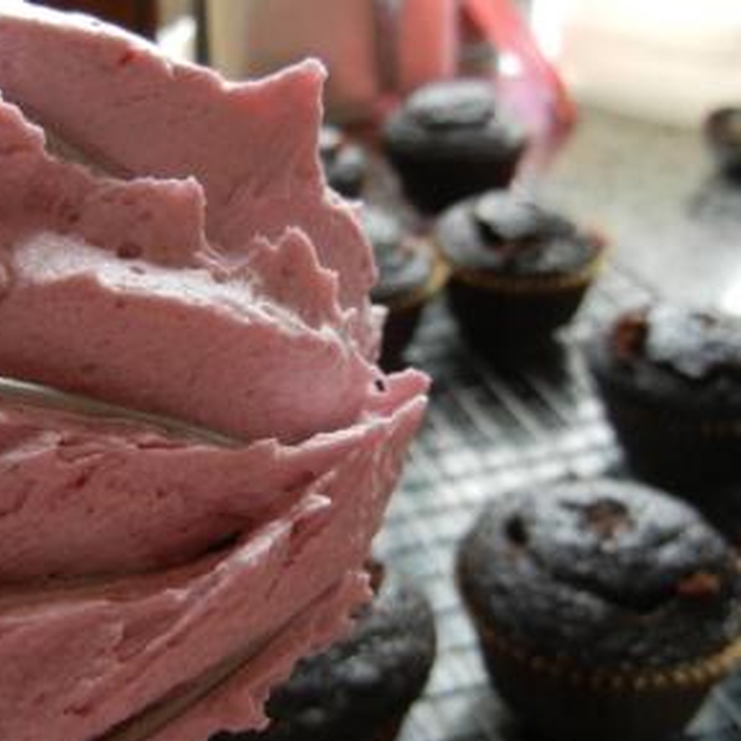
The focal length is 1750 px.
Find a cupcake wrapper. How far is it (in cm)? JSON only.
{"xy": [526, 280], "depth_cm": 69.2}
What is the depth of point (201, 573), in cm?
40.8
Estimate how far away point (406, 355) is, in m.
0.717
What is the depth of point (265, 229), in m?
0.413
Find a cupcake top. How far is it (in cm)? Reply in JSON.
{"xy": [514, 237], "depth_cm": 70.2}
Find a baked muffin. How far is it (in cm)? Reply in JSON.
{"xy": [332, 714], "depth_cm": 52.1}
